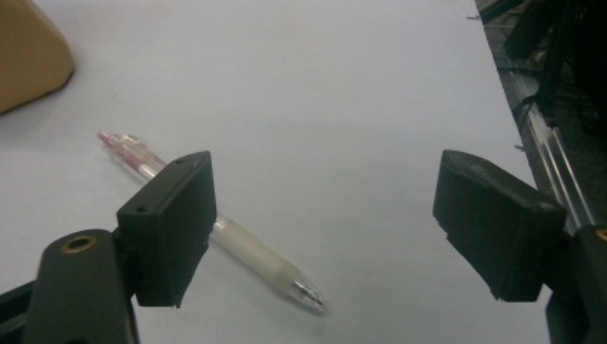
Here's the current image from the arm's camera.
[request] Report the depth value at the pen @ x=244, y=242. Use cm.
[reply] 14.2
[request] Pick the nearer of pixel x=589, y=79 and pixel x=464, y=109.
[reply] pixel x=464, y=109
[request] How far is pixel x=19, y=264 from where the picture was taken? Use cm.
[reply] 13.8
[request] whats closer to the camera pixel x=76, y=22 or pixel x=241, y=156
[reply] pixel x=241, y=156
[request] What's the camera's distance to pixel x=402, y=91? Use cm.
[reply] 19.5
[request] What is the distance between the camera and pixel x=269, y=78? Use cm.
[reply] 20.1
